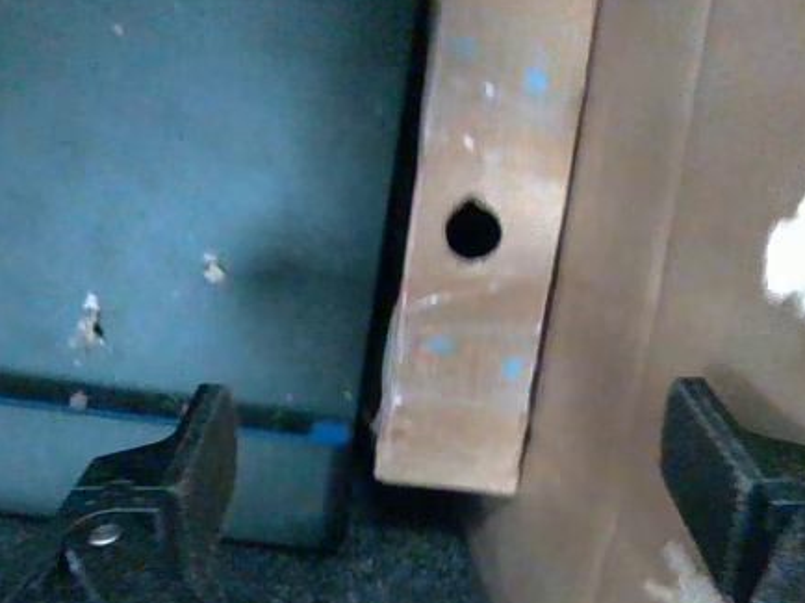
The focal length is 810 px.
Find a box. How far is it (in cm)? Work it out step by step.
Pixel: (453, 429)
Edges: (410, 208), (560, 228)
Size in pixels = √((560 − 410)² + (228 − 208)²) = 151 px
Actual size ≈ 4.6 cm
Distance from the camera = focal length × actual size ÷ size in pixels = 810 × 4.6 ÷ 151 = 24.7 cm
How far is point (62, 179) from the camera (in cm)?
26.4
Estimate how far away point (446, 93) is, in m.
0.239
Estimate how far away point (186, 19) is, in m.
0.256
